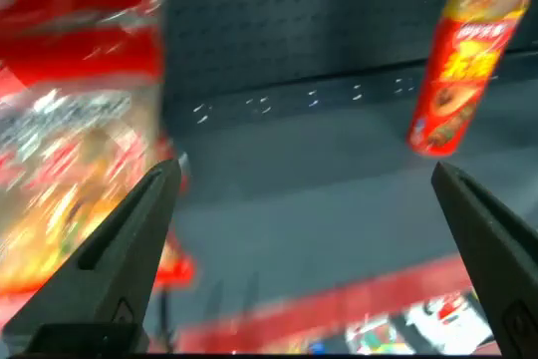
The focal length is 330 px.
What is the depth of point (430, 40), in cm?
49.5
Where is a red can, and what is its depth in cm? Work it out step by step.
Pixel: (456, 74)
Opposite edges: (430, 53), (487, 83)
Size in pixels = sqrt((487 - 430)**2 + (83 - 53)**2) = 64 px
Actual size ~ 7.2 cm
Depth = focal length * actual size / size in pixels = 330 * 7.2 / 64 = 37.1 cm
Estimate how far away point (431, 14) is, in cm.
47.0
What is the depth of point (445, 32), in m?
0.337
